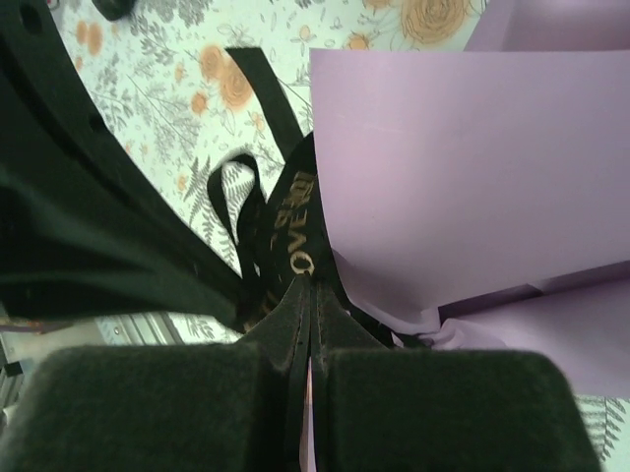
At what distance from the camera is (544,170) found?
0.376 feet

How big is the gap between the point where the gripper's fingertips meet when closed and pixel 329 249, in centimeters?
1.5

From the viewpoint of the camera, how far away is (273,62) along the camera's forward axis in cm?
30.4

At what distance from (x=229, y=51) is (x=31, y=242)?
10.29 inches

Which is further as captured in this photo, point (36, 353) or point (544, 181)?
point (36, 353)

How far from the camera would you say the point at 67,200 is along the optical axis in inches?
4.30

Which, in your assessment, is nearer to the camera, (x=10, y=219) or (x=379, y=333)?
(x=10, y=219)

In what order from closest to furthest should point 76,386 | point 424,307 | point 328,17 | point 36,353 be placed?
point 76,386
point 424,307
point 328,17
point 36,353

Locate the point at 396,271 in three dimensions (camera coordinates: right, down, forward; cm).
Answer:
(2.9, 1.4, 14.0)

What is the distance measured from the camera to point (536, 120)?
0.367 ft

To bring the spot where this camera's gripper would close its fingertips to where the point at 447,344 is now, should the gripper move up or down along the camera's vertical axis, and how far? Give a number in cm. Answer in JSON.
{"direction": "down", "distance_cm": 2.5}

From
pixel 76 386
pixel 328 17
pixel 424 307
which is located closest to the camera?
pixel 76 386

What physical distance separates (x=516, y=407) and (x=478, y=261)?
105mm

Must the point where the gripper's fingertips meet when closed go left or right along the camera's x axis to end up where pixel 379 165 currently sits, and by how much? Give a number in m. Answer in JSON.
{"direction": "right", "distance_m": 0.023}

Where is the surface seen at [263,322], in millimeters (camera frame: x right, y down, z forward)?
(-13, 22, 96)

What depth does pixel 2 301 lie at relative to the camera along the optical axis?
12.9cm

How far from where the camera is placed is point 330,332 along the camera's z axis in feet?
0.289

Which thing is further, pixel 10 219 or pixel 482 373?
pixel 10 219

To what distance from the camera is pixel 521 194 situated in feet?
0.389

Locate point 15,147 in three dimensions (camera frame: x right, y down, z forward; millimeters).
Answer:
(-78, -23, 99)

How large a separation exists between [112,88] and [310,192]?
423 mm

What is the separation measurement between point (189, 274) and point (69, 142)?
0.182ft

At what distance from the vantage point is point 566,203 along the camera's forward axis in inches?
4.58

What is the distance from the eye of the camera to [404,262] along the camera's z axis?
0.137 meters

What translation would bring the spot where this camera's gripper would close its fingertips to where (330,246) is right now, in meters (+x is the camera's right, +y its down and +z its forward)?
(0.007, -0.014, 0.003)

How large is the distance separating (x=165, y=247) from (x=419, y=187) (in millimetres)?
88

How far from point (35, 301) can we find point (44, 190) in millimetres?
58
